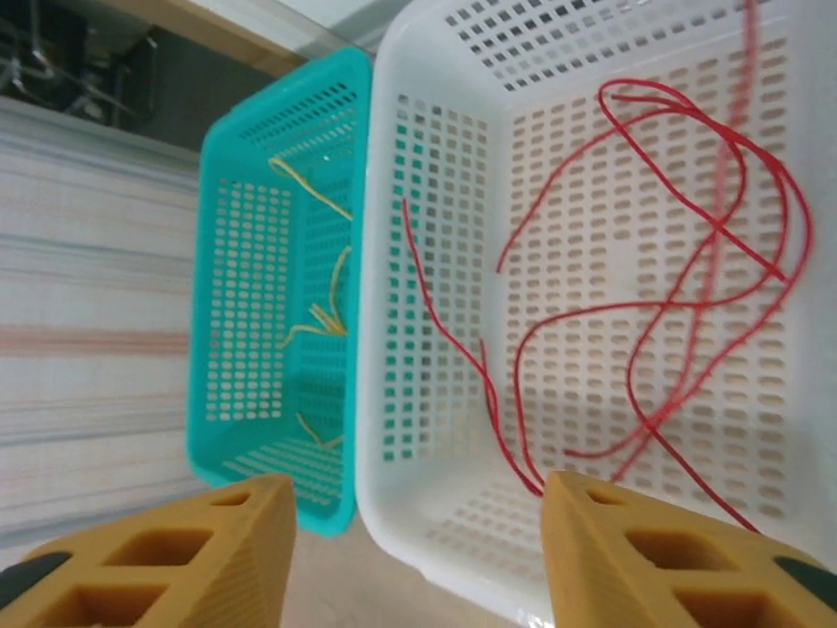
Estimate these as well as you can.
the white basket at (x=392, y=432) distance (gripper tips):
25.3 centimeters.
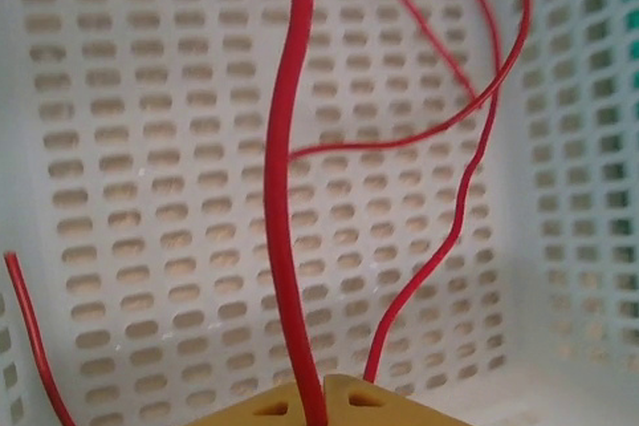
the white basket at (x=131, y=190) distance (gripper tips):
11.1 centimeters.
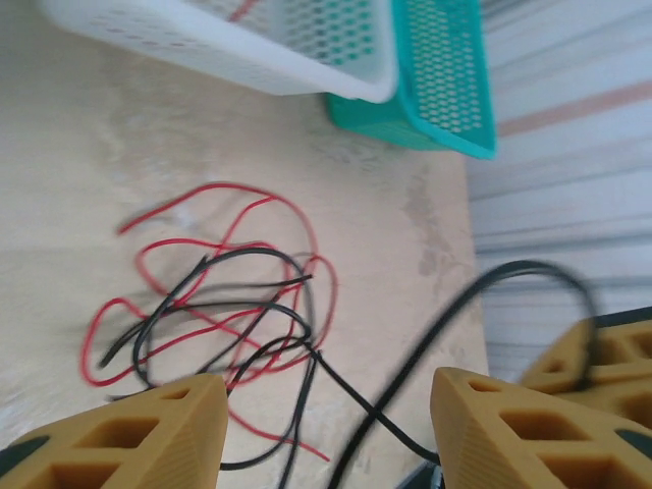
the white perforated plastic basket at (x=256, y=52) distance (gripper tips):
18.6 centimeters.
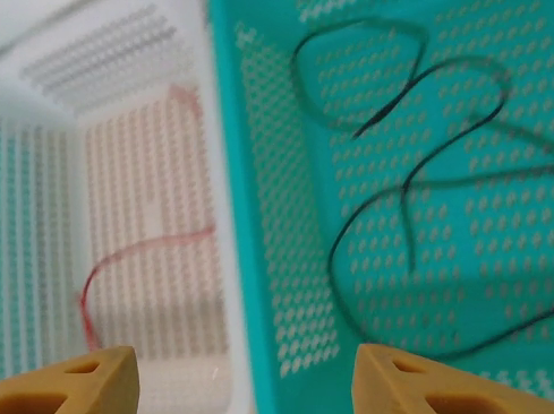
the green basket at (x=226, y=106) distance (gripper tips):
23.6 centimeters.
